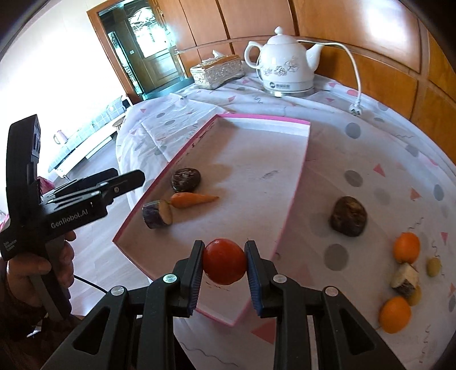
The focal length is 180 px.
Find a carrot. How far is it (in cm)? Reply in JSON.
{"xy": [193, 199], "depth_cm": 22.3}
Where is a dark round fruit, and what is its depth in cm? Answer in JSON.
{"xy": [186, 179], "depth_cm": 23.3}
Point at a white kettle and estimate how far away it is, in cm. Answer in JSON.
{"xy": [286, 64], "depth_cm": 30.2}
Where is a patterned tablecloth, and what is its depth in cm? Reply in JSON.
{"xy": [370, 159], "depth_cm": 20.5}
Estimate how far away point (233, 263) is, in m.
0.101
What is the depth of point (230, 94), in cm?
43.9
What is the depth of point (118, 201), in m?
1.149
